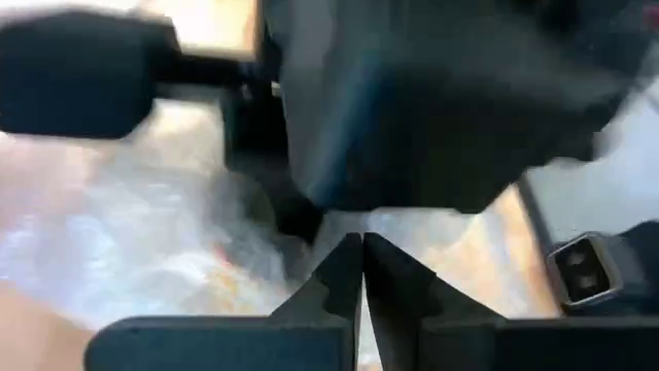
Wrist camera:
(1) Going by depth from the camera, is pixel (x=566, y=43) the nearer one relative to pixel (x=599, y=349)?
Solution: No
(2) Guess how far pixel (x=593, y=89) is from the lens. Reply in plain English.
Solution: Around 6.5 cm.
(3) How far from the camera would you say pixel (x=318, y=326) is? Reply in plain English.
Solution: Pixel (x=318, y=326) sits about 3.4 cm away.
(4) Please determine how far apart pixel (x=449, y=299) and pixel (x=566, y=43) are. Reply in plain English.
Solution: About 5.1 cm apart.
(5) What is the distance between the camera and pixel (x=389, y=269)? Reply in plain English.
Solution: It's about 7.8 cm away.
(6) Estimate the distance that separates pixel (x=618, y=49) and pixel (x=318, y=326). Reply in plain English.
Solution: Straight line: 7.4 cm.
